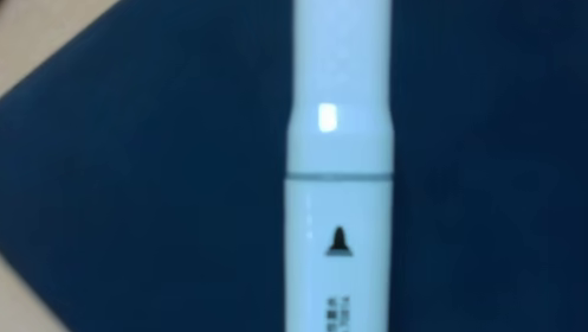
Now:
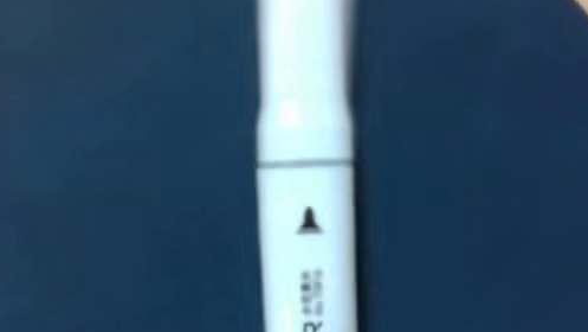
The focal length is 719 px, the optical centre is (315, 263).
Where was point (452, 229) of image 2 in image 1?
[574, 226]
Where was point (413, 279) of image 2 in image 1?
[538, 259]
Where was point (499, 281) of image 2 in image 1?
out of view
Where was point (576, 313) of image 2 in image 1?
out of view
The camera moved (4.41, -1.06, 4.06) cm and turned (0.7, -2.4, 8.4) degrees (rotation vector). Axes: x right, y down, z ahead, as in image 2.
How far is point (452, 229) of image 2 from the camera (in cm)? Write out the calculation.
Same point in image 1: (574, 226)
Lens distortion: small
Without the rotation = (574, 226) rotated by (-0.7, 2.4, -8.4) degrees = (600, 194)
Parallax in x = 600 - 452 = 148 px
Pixels from centre = 600 - 315 = 285 px
Depth = (focal length * move right - pixels from centre * move ahead) / parallax = (719 * 4.41 - 285 * 4.06) / 148 = (3170.79 - 1157.1) / 148 = 2013.69 / 148 = 13.6 cm
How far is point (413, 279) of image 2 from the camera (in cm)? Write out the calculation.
Same point in image 1: (538, 259)
Lens distortion: small
Without the rotation = (538, 259) rotated by (-0.7, 2.4, -8.4) degrees = (569, 233)
Parallax in x = 569 - 413 = 156 px
Pixels from centre = 569 - 315 = 254 px
Depth = (focal length * move right - pixels from centre * move ahead) / parallax = (719 * 4.41 - 254 * 4.06) / 156 = (3170.79 - 1031.24) / 156 = 2139.55 / 156 = 13.7 cm
